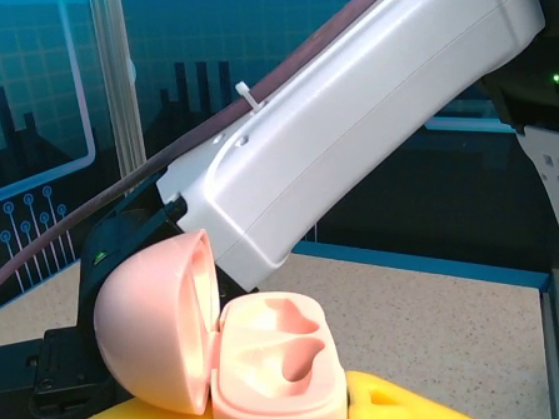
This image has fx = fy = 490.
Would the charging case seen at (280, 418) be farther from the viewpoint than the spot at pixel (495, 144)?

no

